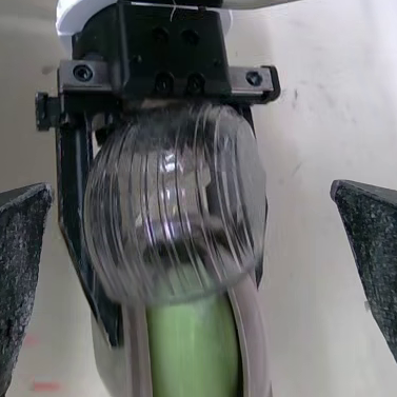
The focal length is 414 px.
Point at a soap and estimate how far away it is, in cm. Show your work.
Location: (190, 355)
Edges: (151, 364), (237, 358)
Span in the image = sqrt((237 - 151)^2 + (364 - 358)^2) = 86 px
True span ≈ 2.1 cm
Depth = focal length * true span / span in the image = 414 * 2.1 / 86 = 10.1 cm
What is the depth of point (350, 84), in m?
0.26
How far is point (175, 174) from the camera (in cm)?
10.0
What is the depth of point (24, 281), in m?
0.08
